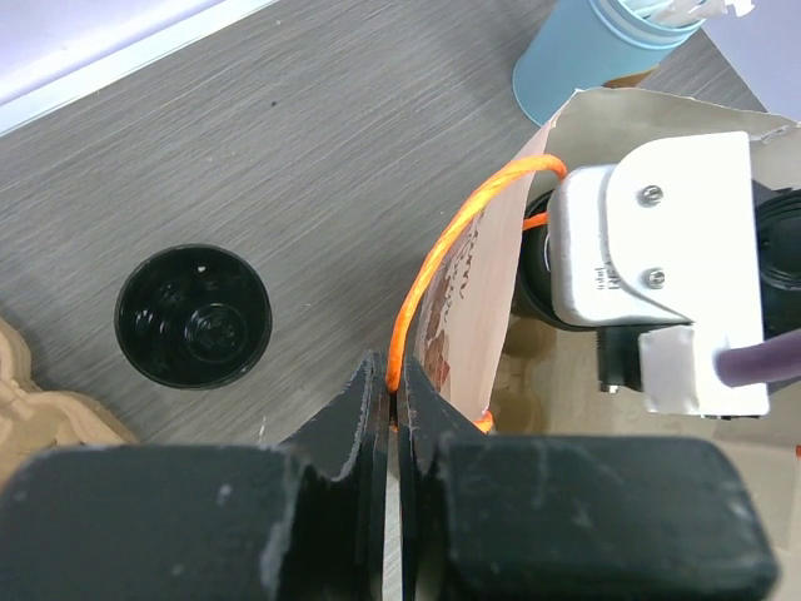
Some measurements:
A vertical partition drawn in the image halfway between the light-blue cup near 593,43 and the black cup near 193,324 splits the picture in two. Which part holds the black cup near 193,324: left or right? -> Left
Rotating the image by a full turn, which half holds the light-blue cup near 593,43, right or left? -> Right
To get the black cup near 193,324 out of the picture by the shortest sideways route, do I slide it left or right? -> Left
